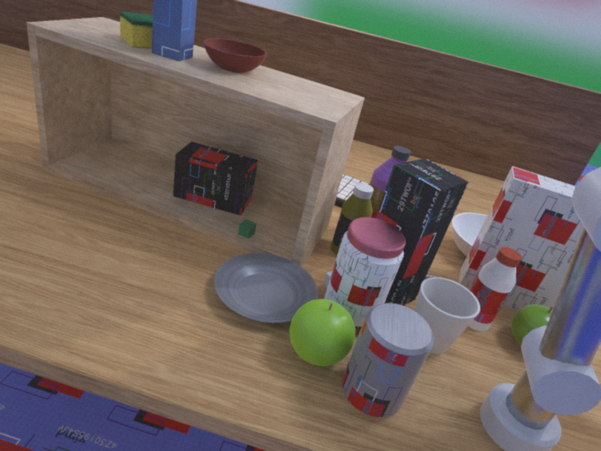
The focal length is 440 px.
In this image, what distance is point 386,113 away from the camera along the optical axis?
118.7 centimetres

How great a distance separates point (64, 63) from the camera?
2.394ft

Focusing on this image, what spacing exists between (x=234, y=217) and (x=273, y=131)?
0.163 metres

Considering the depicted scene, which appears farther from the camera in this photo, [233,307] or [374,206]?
[374,206]

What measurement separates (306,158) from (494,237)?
33.0 cm

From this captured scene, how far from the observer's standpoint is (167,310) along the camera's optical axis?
567 mm

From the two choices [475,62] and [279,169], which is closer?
[279,169]

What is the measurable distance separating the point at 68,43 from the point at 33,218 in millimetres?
263

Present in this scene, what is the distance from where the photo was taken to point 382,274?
53.9 centimetres

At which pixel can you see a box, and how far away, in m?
[420, 218], 0.568 m

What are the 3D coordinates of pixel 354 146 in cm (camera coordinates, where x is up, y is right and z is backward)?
(21.4, 14.5, -120.2)

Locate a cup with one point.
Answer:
(449,303)

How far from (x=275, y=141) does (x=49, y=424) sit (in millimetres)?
1172

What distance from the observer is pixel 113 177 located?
2.568 ft

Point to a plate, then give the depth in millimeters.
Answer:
[264,286], 638 millimeters

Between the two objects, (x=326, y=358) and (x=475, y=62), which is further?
(x=475, y=62)

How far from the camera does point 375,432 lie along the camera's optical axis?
1.577 feet

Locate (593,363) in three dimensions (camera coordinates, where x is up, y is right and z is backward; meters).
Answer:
(-0.202, 0.429, -0.651)

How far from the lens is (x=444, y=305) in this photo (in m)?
0.626

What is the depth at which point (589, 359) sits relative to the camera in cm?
43.0
